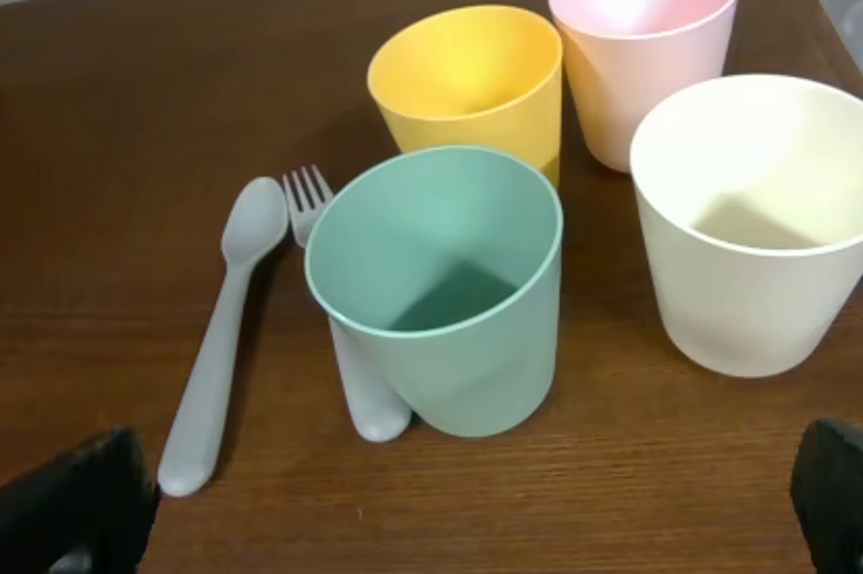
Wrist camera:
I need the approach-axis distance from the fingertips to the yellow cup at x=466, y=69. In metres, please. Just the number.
0.23
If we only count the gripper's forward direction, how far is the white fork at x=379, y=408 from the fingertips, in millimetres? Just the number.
125
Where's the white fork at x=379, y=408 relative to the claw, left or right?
left
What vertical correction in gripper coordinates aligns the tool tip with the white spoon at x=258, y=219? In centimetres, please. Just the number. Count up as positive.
-7
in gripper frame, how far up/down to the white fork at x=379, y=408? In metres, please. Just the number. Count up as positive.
-0.10
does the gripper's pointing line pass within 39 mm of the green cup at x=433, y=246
no
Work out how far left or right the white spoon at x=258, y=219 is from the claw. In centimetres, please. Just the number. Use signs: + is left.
11
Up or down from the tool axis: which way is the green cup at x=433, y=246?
down
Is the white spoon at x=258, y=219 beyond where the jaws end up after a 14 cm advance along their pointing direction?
yes
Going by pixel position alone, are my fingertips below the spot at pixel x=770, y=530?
no
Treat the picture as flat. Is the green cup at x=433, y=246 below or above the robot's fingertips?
above
